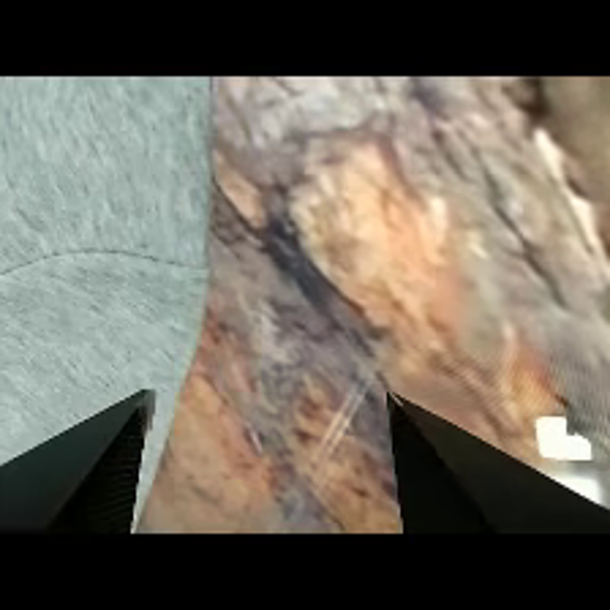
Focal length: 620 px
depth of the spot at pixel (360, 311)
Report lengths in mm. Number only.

185

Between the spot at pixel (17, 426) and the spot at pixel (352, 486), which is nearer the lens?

spot at pixel (352, 486)

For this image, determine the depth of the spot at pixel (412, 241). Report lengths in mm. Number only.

171

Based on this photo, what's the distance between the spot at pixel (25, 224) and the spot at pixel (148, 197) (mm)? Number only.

57

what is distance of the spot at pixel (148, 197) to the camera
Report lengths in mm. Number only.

197

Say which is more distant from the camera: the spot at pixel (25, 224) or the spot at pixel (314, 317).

spot at pixel (25, 224)

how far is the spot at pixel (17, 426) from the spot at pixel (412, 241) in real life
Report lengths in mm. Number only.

198

